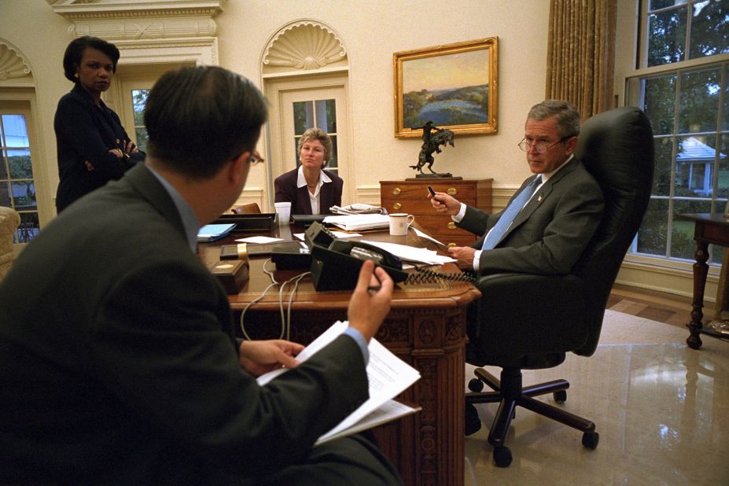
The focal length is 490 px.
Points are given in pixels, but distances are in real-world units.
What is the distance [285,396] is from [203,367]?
15 cm

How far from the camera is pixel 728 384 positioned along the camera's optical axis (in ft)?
8.34

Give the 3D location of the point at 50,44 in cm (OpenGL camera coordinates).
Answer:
(-347, 220, -540)

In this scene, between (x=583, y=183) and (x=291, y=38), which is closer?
(x=583, y=183)

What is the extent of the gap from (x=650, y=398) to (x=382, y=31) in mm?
4253

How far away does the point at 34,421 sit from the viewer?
73 centimetres

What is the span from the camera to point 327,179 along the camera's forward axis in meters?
3.75

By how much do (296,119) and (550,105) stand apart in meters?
4.13

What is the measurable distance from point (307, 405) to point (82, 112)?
2197 millimetres

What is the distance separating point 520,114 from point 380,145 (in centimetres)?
150

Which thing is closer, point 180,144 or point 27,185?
point 180,144

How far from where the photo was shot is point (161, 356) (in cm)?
67

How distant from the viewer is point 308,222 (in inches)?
113

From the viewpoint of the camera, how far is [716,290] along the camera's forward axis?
12.5 feet

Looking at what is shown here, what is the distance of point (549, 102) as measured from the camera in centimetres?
212

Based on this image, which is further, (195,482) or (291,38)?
(291,38)

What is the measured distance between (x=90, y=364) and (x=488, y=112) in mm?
4665

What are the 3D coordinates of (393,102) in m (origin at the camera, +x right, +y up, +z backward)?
(0.31, 1.50, -5.23)

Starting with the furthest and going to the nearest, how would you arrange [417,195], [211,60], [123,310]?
[211,60] > [417,195] > [123,310]

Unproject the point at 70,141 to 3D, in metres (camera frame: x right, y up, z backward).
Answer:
(-1.42, 0.49, -2.36)

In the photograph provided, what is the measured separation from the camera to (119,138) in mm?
2592

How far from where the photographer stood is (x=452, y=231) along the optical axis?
4543mm

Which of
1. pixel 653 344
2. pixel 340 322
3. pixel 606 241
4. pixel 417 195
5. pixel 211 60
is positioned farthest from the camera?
pixel 211 60
